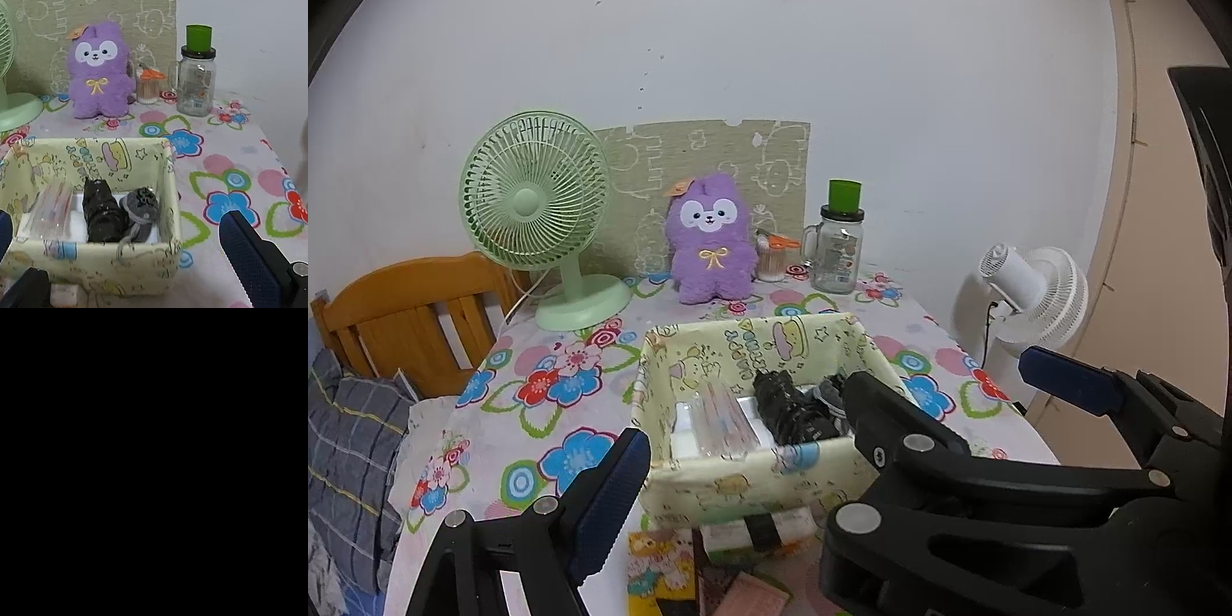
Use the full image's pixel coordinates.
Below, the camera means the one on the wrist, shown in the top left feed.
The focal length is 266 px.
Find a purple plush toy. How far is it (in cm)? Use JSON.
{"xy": [100, 77], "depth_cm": 53.1}
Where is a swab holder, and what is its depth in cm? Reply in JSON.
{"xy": [148, 87], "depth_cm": 58.2}
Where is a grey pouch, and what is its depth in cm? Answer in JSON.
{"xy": [141, 206], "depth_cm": 27.1}
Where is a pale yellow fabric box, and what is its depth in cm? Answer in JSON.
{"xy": [92, 268], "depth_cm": 20.6}
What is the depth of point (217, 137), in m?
0.473
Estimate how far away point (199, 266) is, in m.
0.264
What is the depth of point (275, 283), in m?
0.061
